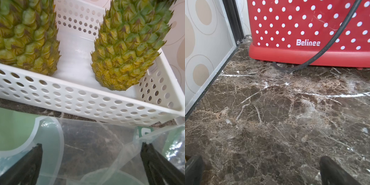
### How far ahead of the fingertips, along the gripper's axis, is the red white-dotted toaster at 312,25?
17.3cm

### How far do I need to slide sideways to line up with the red white-dotted toaster at 312,25?
9.1cm right

### wrist cam says up or down from the tool axis for the red white-dotted toaster at 312,25?
up

